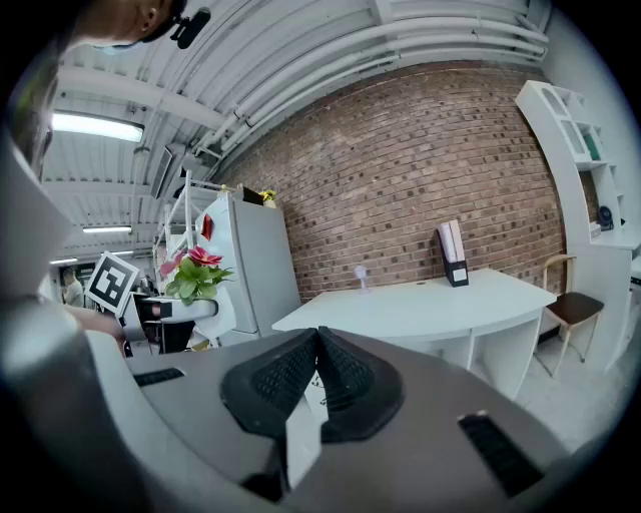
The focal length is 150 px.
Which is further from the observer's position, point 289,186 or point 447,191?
point 289,186

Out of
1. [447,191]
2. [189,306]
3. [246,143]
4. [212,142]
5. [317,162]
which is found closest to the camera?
[189,306]

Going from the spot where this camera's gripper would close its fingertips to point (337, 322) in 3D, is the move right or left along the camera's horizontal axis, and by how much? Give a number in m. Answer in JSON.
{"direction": "right", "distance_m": 0.076}

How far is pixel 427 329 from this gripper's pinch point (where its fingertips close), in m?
0.499

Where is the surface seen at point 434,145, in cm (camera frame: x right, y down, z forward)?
(78.4, -75.2, 77.5)

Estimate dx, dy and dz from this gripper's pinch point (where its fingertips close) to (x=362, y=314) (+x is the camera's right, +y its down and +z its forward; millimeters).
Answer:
(196, 229, 558)

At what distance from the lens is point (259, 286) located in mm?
909

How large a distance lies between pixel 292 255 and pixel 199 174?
2.007 meters

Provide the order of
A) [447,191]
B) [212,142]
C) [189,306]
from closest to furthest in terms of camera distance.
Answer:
1. [189,306]
2. [447,191]
3. [212,142]

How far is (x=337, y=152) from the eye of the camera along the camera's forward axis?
1099mm

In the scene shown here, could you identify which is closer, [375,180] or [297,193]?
[375,180]

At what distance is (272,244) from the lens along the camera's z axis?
1101 mm

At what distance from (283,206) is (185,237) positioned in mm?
911

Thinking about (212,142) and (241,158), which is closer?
(212,142)

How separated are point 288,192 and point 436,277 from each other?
136.9 cm

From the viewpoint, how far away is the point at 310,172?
121.6 centimetres

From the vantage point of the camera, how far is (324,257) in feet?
4.000

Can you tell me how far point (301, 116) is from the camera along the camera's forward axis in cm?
122.0

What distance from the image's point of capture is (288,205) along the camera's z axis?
134.0cm

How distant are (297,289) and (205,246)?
83.7 centimetres

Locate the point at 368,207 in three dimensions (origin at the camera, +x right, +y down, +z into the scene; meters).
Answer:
(0.333, -0.328, 1.035)

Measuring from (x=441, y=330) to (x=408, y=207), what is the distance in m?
0.797

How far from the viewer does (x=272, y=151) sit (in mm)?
1404

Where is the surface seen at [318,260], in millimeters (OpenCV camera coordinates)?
(-21, 53, 1239)

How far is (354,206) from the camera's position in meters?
1.078

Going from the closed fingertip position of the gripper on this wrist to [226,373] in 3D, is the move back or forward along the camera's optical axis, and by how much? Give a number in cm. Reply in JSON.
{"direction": "back", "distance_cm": 6.1}

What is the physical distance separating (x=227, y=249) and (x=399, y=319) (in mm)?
944
